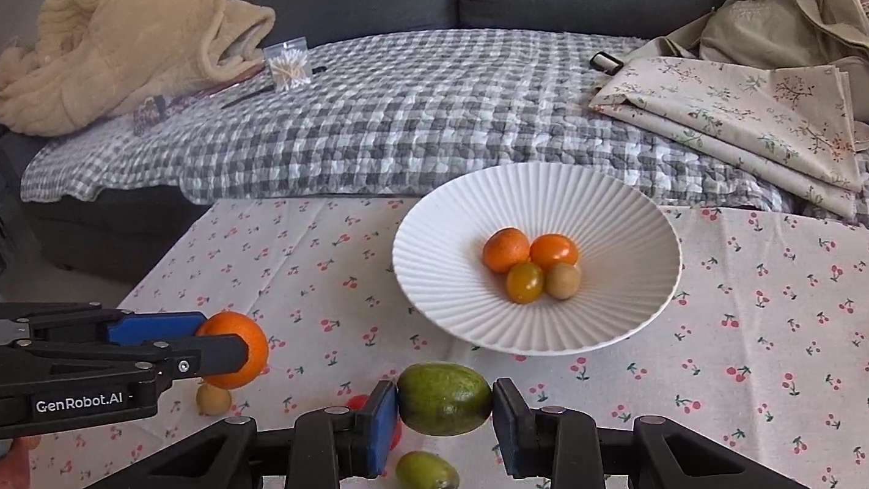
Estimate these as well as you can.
Operator: To place the white ribbed bowl located at 627,242 at the horizontal centre of the image, should we move it left or right?
Robot: left
Operator: If the robot picked up the white ribbed bowl located at 627,242, would it need to carry it left or right to reach the green oval fruit located at 443,400?
Robot: left
Operator: Tell me the move, in the camera's own directions (left/right, up/down, forward/back), that brings the orange tomato located at 508,248 to where the green oval fruit located at 443,400 is. I need it in mm. Roughly is fine.
Robot: 46 millimetres left, 60 millimetres down, 205 millimetres back
Operator: Is the orange tomato located at 508,248 too wide to fit in a gripper that opens to 66 millimetres? (Y/N)
Robot: N
Operator: On the screen, which way vertically is the green oval fruit located at 443,400 from the white ribbed bowl located at 627,242? Up or down?
Robot: down
Operator: How does the white ribbed bowl located at 627,242 compare with the green oval fruit located at 443,400 in distance from the camera? Answer farther or closer.
Robot: farther
